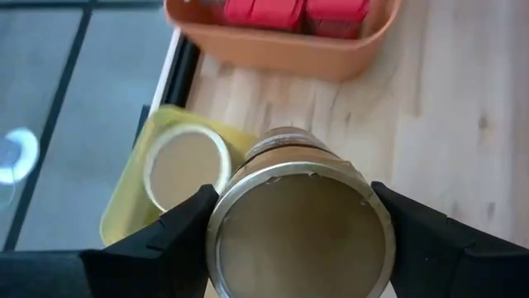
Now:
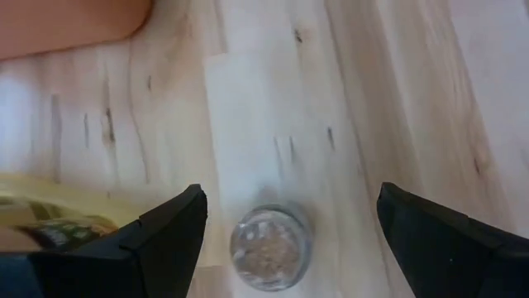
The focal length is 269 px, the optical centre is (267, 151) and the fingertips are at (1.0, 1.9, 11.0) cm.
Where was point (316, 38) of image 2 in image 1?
[498, 130]
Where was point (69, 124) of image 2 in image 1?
[276, 125]
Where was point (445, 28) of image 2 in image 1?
out of view
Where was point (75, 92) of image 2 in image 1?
[286, 105]
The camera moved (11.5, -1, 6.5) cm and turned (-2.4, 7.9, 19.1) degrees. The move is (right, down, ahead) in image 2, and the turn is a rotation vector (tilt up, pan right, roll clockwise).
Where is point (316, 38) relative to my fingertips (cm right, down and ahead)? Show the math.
Match in image 1: (498, 130)
Lens distortion: small
Corrected for the turn = (498, 130) rotated by (2.4, -7.9, -19.1) degrees = (423, 59)
Disparity in x = 423 − 316 = 107 px
Pixels from centre = 423 − 267 = 156 px
Depth = (focal length × move right − pixels from centre × move ahead) / disparity = (269 × 11.5 − 156 × 6.5) / 107 = (3093.5 − 1014) / 107 = 2079.5 / 107 = 19.4 cm
Right of the camera = (x − centre x) × depth / focal length = (316 − 267) × 19.4 / 269 = 3.5 cm
Down from the camera = (y − centre y) × depth / focal length = (38 − 151) × 19.4 / 269 = -8.1 cm
From the fingertips = (right, down, depth) − fingertips = (3.5, -8.1, 19.4) − (1.0, 1.9, 11.0) = (2.5, -10.0, 8.4) cm
If I closed now, would that point be between the fingertips? no
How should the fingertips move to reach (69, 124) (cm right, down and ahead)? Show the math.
Match in image 1: (276, 125)
Lens distortion: small
Corrected for the turn = (276, 125) rotated by (2.4, -7.9, -19.1) degrees = (228, 118)
Disparity in x = 228 − 69 = 159 px
Pixels from centre = 228 − 267 = -39 px
Depth = (focal length × move right − pixels from centre × move ahead) / disparity = (269 × 11.5 − (-39) × 6.5) / 159 = (3093.5 − (-253.5)) / 159 = 3347 / 159 = 21.1 cm
Right of the camera ≈ -15.8 cm
Down from the camera ≈ -2.2 cm
From the fingertips = (right, down, depth) − fingertips = (-15.8, -2.2, 21.1) − (1.0, 1.9, 11.0) = (-16.8, -4.1, 10.1) cm
If I closed now, would that point be between the fingertips? no
